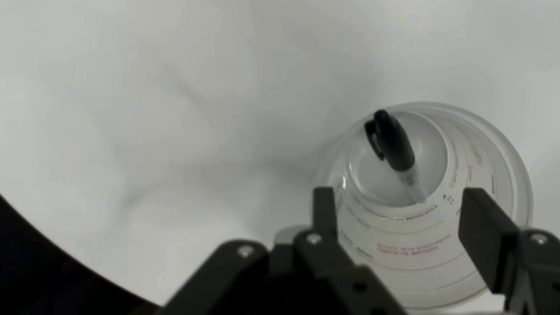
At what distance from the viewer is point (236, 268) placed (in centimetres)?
11.0

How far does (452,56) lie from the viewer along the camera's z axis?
0.892 feet

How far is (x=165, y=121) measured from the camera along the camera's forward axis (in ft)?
1.019

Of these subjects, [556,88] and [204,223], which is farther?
[204,223]

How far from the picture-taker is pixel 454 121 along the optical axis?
0.881 feet

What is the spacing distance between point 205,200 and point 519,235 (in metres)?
0.231

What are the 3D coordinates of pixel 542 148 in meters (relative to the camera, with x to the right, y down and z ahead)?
(0.169, -0.006, 0.275)

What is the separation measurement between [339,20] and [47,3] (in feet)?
0.627

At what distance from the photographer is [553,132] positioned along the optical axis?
27.2 cm

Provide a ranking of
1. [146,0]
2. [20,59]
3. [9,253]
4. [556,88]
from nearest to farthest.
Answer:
[556,88]
[146,0]
[20,59]
[9,253]

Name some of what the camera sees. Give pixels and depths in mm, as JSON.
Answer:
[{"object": "black pen", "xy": [395, 142], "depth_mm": 183}]

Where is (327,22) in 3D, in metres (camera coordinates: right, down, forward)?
(0.030, -0.085, 0.280)

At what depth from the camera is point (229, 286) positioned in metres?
0.104

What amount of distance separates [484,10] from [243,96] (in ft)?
0.524

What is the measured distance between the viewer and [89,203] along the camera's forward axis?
0.333 metres

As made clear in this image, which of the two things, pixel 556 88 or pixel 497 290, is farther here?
pixel 556 88

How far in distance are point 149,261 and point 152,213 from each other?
0.038 m

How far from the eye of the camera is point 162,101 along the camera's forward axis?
30.8cm
